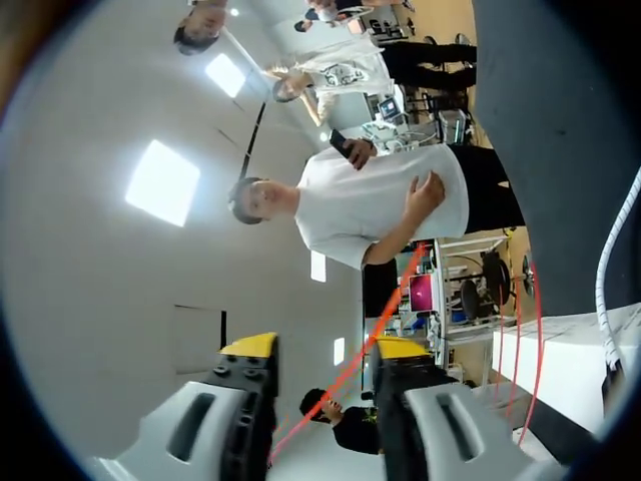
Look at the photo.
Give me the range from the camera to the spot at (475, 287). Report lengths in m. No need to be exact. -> approximately 1.3 meters
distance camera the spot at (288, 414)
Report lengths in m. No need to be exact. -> approximately 2.4 meters
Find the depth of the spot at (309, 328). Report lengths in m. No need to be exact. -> approximately 3.4 meters
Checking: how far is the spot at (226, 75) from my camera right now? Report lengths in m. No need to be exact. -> approximately 1.9 meters
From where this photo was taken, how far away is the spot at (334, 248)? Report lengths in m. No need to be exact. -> approximately 0.7 meters
